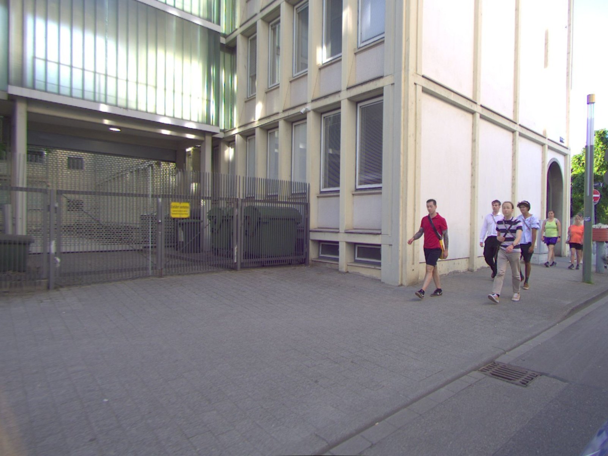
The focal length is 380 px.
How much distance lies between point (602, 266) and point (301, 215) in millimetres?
8676

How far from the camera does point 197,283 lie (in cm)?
714

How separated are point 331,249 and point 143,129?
6.97 m

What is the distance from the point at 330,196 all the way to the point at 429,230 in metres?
3.31

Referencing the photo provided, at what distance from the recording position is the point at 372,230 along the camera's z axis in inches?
327

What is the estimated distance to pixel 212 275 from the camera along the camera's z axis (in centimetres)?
788

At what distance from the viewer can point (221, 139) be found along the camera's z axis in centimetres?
1397

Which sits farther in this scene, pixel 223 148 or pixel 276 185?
pixel 223 148

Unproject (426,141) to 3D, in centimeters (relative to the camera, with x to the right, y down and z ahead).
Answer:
(275, -188, 831)

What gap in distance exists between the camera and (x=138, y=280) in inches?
279

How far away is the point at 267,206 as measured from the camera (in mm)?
9093

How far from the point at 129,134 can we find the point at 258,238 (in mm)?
7836

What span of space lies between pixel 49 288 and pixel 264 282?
3535mm

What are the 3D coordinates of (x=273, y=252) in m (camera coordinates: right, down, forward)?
(-0.74, 0.57, 9.28)

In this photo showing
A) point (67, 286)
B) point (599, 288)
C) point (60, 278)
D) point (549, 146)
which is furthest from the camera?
point (549, 146)

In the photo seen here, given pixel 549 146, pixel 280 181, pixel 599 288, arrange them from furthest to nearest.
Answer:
1. pixel 549 146
2. pixel 280 181
3. pixel 599 288

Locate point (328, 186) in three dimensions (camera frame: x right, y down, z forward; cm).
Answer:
(81, -131, 1213)

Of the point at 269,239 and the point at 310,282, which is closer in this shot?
the point at 310,282

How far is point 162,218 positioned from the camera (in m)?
7.47

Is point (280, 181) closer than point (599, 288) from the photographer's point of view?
No

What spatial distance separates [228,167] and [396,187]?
26.2ft

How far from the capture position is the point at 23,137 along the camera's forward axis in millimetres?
12073

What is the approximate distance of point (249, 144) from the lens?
13081 mm
